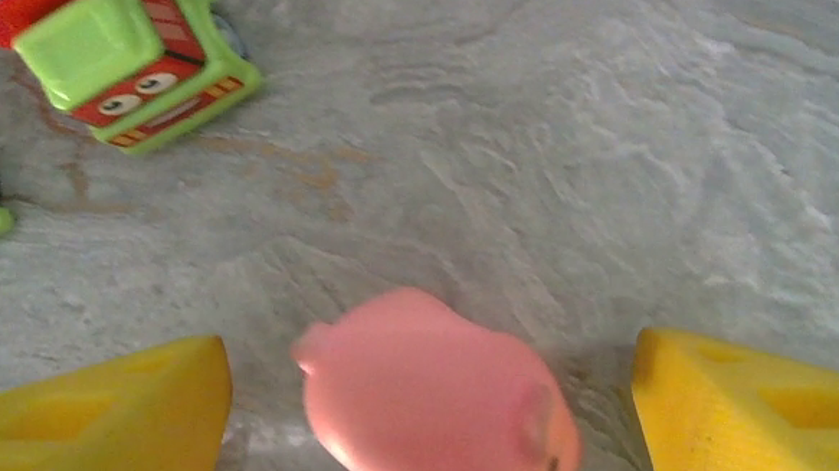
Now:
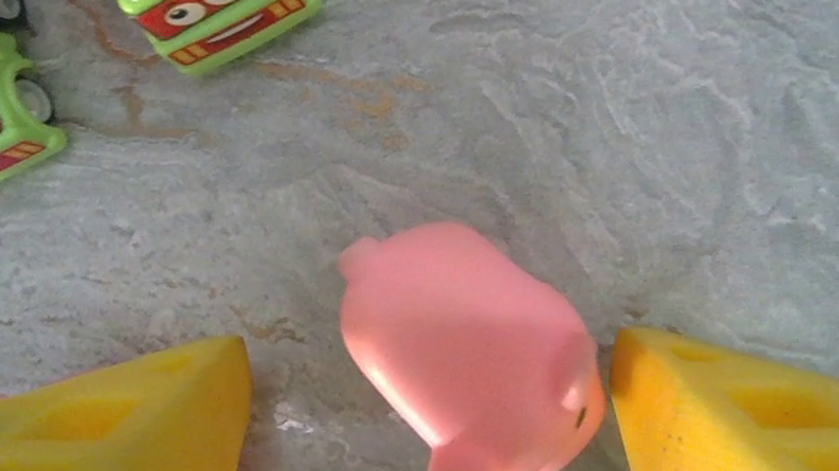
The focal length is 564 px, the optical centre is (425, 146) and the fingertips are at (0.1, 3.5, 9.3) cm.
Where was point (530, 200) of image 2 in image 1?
[474, 267]
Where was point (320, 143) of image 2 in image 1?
[266, 215]
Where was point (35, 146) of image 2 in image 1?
out of view
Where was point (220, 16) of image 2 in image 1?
[156, 103]
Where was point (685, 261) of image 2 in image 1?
[627, 322]
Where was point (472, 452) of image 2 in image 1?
out of view
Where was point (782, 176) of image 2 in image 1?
[716, 237]
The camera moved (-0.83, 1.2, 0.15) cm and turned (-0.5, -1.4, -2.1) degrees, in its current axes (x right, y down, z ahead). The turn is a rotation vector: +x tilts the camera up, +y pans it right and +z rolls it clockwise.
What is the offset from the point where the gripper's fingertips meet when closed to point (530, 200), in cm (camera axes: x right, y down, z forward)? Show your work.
Same point in image 1: (474, 267)
Lens distortion: small
With the camera's turn undone = (474, 267) rotated by (0.5, 1.4, 2.1) degrees = (483, 264)
Parallax in y = 264 - 200 = 64 px
Pixels from centre = 264 - 146 = 118 px
Depth = (focal length × move down - pixels from centre × move ahead) / parallax = (564 × 1.2 - 118 × 0.15) / 64 = (676.8 - 17.7) / 64 = 659.1 / 64 = 10.3 cm
Right of the camera = (x - centre x) × depth / focal length = (530 - 425) × 10.3 / 564 = 1.9 cm
Down from the camera = (y - centre y) × depth / focal length = (200 - 146) × 10.3 / 564 = 1.0 cm
Offset = (right, down, depth) - fingertips = (1.9, 1.0, 10.3) - (0.1, 3.5, 9.3) = (1.8, -2.5, 1.0) cm
Between the fingers? no
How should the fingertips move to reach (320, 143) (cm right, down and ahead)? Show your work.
Same point in image 1: (266, 215)
Lens distortion: small
With the camera's turn undone = (266, 215) rotated by (0.5, 1.4, 2.1) degrees = (279, 204)
Parallax in y = 204 - 143 = 61 px
Pixels from centre = 204 - 146 = 58 px
Depth = (focal length × move down - pixels from centre × move ahead) / parallax = (564 × 1.2 - 58 × 0.15) / 61 = (676.8 - 8.7) / 61 = 668.1 / 61 = 11.0 cm
Right of the camera = (x - centre x) × depth / focal length = (320 - 425) × 11.0 / 564 = -2.0 cm
Down from the camera = (y - centre y) × depth / focal length = (143 - 146) × 11.0 / 564 = -0.1 cm
Offset = (right, down, depth) - fingertips = (-2.0, -0.1, 11.0) - (0.1, 3.5, 9.3) = (-2.1, -3.6, 1.7) cm
Between the fingers? no
